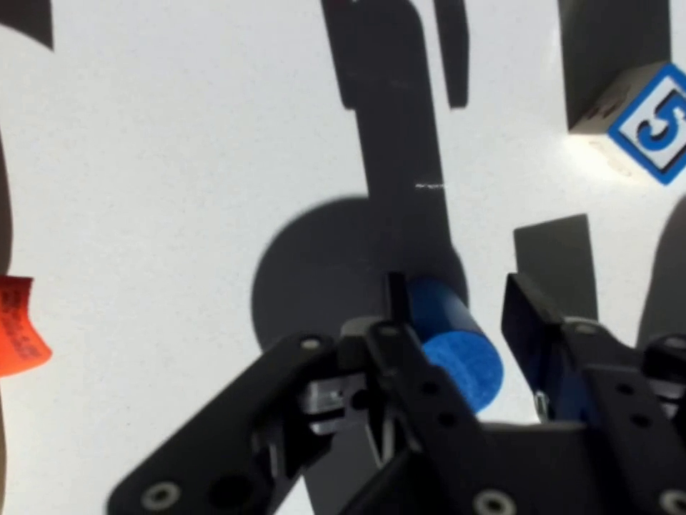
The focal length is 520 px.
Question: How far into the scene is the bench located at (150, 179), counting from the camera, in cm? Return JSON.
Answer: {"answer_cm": 20.1}

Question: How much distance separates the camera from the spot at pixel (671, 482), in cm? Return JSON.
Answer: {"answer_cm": 7.1}

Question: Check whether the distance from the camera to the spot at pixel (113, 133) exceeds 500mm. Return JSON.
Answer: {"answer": false}

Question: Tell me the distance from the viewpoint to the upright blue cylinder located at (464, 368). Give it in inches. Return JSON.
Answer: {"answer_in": 6.0}

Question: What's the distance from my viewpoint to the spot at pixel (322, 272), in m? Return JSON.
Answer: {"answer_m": 0.209}

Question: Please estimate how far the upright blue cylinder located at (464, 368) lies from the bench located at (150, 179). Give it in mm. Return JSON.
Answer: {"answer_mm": 134}

